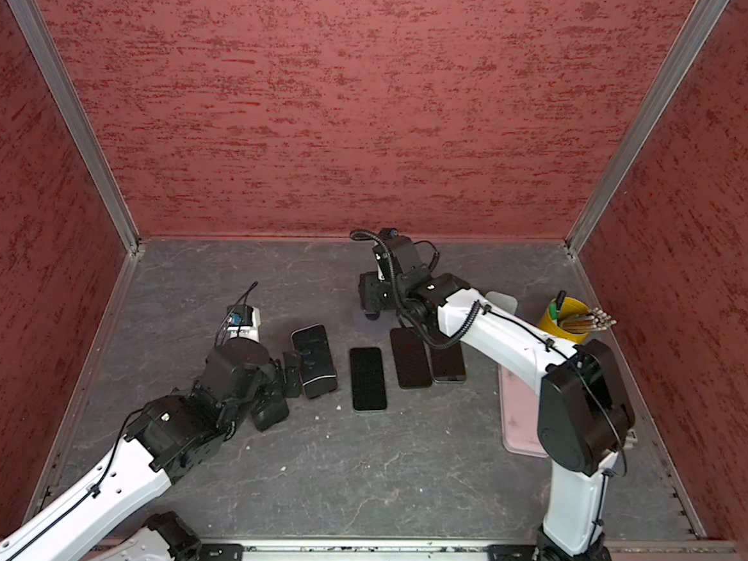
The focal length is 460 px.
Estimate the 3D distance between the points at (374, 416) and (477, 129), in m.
0.647
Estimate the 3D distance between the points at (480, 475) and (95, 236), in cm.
98.9
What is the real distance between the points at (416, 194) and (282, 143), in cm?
35.1
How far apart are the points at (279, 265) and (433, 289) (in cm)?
58.3
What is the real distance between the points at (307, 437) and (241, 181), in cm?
61.2
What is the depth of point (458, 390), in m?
0.969
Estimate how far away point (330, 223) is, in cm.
122.8
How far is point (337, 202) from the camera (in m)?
1.171
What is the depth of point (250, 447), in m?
0.885
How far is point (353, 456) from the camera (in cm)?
87.9
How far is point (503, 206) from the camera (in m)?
1.177
